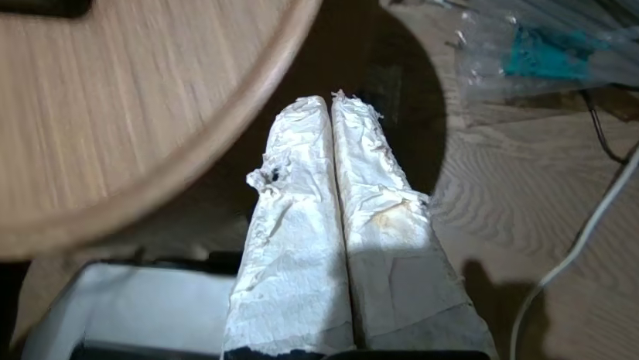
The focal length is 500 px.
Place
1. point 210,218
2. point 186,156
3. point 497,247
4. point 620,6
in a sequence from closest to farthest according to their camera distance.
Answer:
point 186,156 → point 210,218 → point 620,6 → point 497,247

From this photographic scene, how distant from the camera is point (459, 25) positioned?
2.643 ft

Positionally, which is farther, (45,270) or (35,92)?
(45,270)

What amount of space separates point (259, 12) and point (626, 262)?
0.72 m

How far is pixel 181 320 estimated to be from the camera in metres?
0.60

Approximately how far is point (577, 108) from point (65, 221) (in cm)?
74.0

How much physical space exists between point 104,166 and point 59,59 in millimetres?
70

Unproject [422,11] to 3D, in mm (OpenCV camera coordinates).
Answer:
(168, -279, 815)

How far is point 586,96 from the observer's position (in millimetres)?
763

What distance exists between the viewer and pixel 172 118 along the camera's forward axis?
24.5 cm

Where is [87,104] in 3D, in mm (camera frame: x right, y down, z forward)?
(-126, -40, 259)

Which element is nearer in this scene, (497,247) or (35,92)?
(35,92)

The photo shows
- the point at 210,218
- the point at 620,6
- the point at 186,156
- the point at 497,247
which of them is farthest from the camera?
the point at 497,247

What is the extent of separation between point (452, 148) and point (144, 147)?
24.82 inches

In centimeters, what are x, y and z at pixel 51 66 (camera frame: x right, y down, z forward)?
(-15.1, -6.3, 26.6)

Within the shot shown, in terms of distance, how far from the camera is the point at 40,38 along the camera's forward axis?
268 mm

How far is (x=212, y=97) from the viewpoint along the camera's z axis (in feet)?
0.79

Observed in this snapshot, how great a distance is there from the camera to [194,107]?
0.24 metres

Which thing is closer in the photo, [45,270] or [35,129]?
[35,129]

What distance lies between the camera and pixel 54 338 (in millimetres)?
628

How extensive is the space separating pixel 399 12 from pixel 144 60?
0.65m

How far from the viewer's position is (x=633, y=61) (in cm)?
59.5

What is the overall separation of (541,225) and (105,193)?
0.69 metres
